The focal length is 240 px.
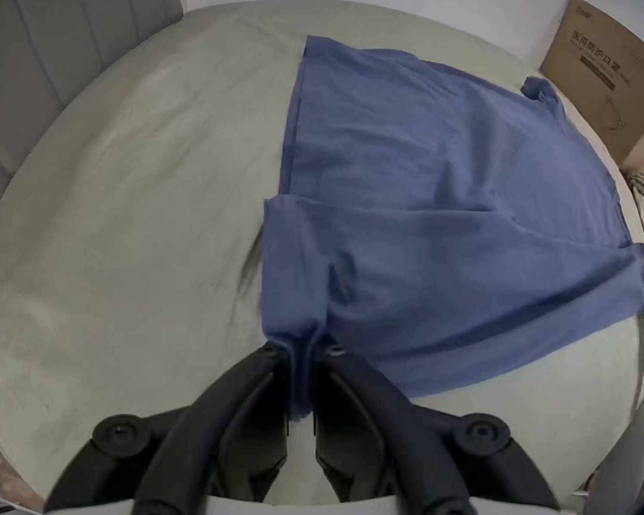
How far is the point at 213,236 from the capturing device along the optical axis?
0.445 feet

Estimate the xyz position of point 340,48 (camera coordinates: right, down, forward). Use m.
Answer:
(0.030, -0.266, 0.236)

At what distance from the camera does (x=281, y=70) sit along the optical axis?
0.22 metres

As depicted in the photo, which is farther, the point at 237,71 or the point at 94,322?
the point at 237,71

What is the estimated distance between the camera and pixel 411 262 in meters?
0.15

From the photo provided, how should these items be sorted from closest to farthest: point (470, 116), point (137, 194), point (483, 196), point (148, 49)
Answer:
point (137, 194) → point (483, 196) → point (470, 116) → point (148, 49)

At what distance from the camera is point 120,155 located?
157 mm

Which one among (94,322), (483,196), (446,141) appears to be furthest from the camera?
(446,141)

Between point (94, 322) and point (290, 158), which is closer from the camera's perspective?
point (94, 322)

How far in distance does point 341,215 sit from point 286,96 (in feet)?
0.46

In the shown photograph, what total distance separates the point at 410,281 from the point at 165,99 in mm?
298

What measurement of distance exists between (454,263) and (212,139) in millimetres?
203

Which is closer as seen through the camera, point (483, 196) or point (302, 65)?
point (483, 196)

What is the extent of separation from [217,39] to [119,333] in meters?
0.46

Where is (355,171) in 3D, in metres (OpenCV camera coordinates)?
(0.025, -0.062, 0.169)

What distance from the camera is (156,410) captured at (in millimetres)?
93

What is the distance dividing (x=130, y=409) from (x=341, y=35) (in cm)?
52.8

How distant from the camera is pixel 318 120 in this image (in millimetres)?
183

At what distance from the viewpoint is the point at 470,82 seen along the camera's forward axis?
0.26m

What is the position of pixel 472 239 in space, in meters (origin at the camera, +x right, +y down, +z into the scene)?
(0.109, -0.011, 0.156)

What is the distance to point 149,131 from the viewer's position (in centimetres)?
17.1

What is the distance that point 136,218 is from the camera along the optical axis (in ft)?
0.44

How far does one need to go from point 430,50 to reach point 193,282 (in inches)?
20.51
